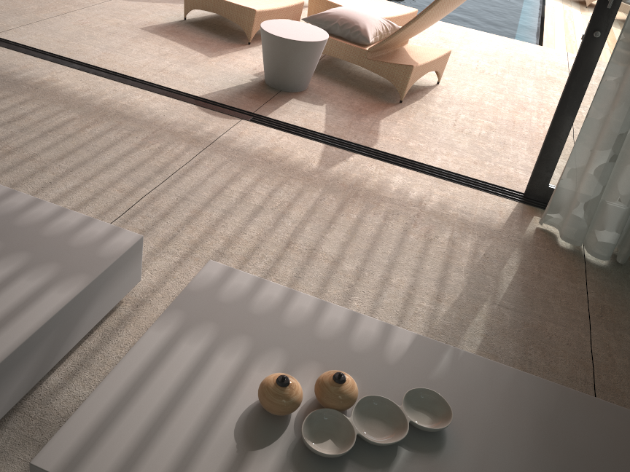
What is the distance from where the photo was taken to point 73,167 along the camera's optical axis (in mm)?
3050

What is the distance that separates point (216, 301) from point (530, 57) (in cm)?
520

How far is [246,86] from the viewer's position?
434 cm

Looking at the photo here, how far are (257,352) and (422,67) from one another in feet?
10.5

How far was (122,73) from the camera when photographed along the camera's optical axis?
4.16 metres

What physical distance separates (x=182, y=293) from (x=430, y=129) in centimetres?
265

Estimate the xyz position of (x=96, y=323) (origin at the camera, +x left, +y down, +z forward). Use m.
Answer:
(0.72, 0.29, 2.16)

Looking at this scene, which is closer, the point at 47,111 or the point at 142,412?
the point at 142,412

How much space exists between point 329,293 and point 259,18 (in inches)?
125

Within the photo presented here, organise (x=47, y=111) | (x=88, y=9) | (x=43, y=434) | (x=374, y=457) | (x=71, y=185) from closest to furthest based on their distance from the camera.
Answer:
(x=374, y=457) → (x=43, y=434) → (x=71, y=185) → (x=47, y=111) → (x=88, y=9)

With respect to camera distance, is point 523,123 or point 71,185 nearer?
point 71,185

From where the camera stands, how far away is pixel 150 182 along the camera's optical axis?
120 inches

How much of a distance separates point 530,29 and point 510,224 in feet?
20.8

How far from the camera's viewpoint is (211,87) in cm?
422

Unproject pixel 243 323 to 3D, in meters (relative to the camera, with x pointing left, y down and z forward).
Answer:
(0.22, 0.26, 2.00)

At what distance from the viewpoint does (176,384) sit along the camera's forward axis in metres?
1.75

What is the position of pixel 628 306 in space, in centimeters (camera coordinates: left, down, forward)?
(-137, 31, 288)

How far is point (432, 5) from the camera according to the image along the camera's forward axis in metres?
4.16

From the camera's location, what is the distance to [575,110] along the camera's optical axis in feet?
10.8

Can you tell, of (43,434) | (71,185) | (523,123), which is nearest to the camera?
(43,434)

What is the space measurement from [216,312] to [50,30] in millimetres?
3538

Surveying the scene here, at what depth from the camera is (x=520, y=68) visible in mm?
5864

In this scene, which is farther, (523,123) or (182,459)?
(523,123)
